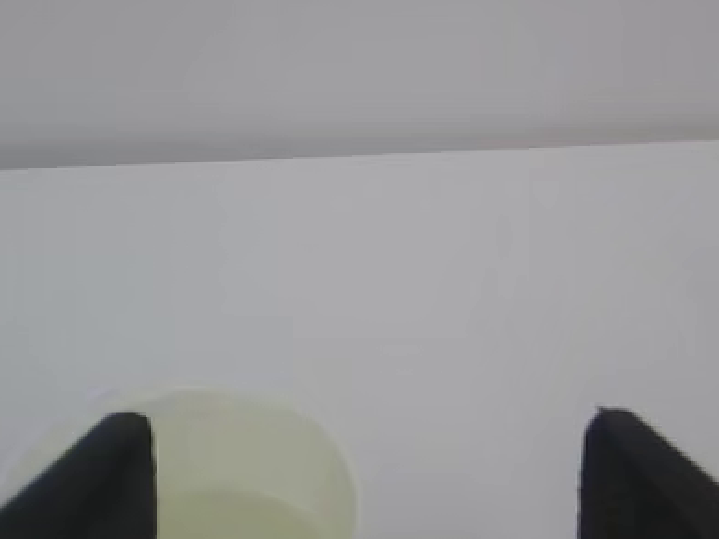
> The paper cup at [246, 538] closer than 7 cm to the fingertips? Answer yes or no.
No
